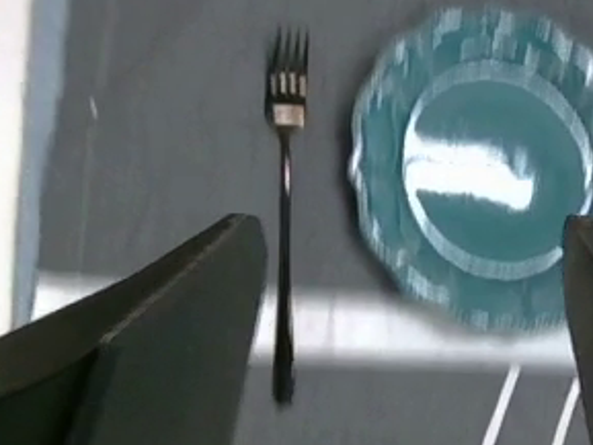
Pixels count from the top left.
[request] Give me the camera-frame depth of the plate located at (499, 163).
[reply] 49.4 centimetres
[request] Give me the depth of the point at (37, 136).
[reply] 44.2 centimetres
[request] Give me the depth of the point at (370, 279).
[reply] 46.8 centimetres
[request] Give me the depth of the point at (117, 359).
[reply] 9.1 centimetres
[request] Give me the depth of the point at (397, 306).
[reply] 47.0 centimetres
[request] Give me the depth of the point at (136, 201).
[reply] 44.6 centimetres
